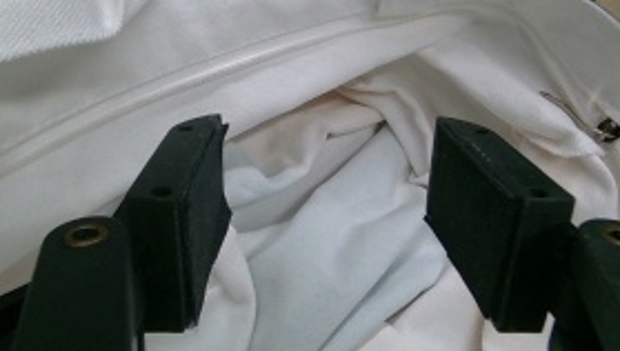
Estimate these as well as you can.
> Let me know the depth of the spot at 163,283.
roughly 3.2 inches
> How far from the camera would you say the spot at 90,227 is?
roughly 2.9 inches
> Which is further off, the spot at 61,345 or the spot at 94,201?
the spot at 94,201
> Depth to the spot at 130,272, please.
roughly 2.6 inches
